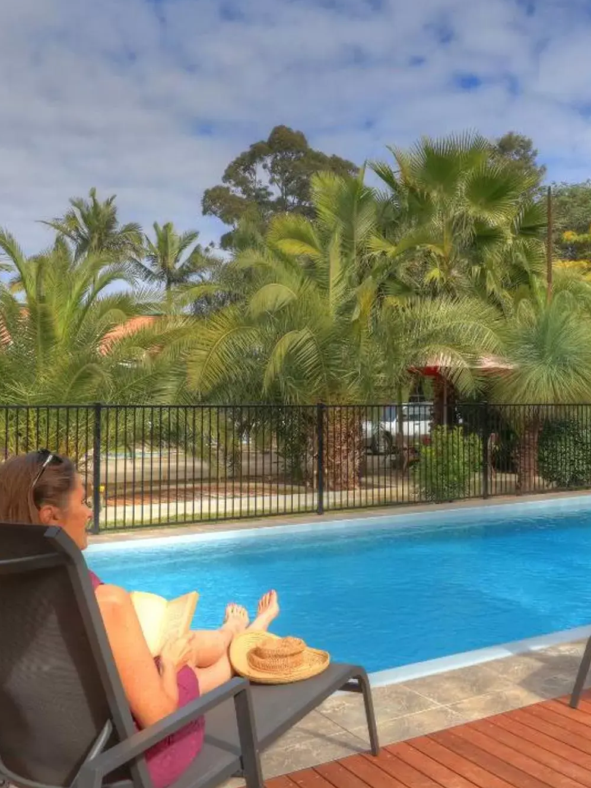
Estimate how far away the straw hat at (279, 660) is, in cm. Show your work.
Edge pixels: (229, 647), (328, 667)
Actual size: about 35.1 cm
Apparent size = sqrt((328 - 229)^2 + (667 - 647)^2) = 101 px
Focal length: about 780 px
Depth = focal length * actual size / apparent size = 780 * 35.1 / 101 = 271.1 cm
